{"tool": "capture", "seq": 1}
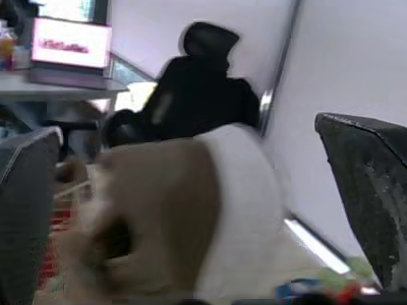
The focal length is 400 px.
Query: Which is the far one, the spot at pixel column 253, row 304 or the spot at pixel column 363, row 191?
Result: the spot at pixel column 363, row 191
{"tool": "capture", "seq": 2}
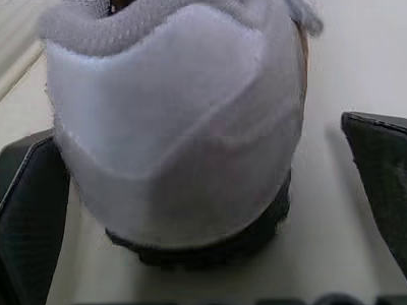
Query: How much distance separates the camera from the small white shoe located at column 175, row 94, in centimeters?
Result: ~6.0 centimeters
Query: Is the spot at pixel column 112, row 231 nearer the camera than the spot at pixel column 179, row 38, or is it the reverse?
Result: the spot at pixel column 179, row 38
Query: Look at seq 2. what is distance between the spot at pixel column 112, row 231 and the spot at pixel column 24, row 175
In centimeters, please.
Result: ~2.2 centimeters
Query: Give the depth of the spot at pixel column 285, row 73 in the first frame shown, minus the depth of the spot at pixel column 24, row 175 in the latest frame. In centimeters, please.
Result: 111.6 centimeters
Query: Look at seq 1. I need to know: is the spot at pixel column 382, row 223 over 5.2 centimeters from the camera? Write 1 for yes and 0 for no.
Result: 1
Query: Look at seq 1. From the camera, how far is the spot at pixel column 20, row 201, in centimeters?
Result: ~7.5 centimeters
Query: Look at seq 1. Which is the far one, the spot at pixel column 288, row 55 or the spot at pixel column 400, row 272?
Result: the spot at pixel column 288, row 55
